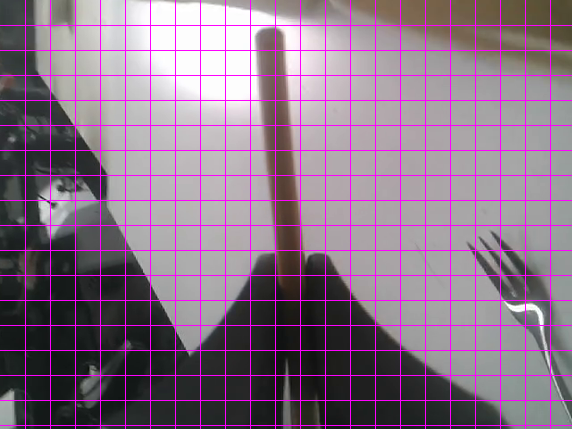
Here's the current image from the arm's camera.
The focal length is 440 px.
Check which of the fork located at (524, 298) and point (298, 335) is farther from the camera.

the fork located at (524, 298)

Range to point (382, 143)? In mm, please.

328 millimetres

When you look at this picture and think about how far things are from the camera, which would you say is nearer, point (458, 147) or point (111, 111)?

point (458, 147)

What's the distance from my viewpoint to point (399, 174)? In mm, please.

314 millimetres

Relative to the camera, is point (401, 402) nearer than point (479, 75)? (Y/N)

Y

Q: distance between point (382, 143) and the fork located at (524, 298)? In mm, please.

141 millimetres

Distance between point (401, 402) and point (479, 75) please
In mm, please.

243 millimetres

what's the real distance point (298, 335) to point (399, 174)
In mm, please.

243 millimetres

